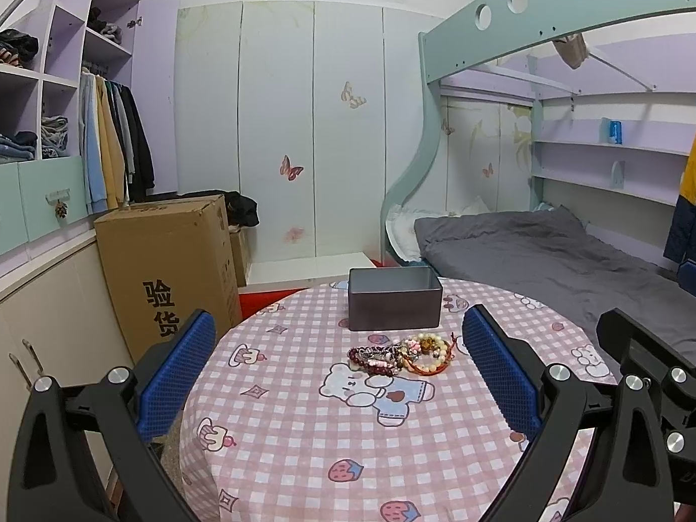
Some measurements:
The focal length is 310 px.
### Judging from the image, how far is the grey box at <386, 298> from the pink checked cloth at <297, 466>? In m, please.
Best guess: 0.271m.

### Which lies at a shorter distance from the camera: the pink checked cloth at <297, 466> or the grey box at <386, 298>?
I'd say the pink checked cloth.

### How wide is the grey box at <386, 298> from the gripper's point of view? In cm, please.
14.0cm or so.

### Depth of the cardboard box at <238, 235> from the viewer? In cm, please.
Depth: 131.2cm.

